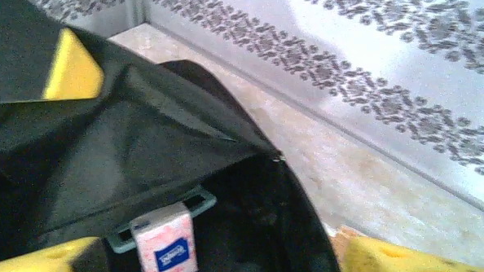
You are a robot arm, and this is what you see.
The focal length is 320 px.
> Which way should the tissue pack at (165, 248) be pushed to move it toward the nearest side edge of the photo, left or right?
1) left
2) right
1
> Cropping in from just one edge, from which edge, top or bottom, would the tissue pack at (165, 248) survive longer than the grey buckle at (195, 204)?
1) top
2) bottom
1
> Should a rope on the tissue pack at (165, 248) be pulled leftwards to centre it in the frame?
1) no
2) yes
1
